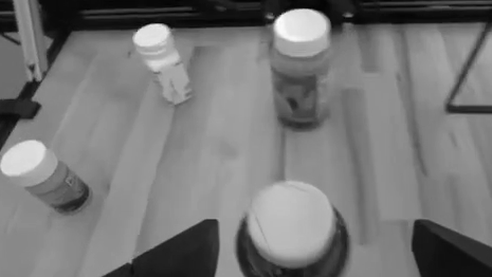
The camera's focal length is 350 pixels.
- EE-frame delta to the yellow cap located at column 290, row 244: left by 0.9 centimeters; down by 4.8 centimeters; forward by 6.9 centimeters
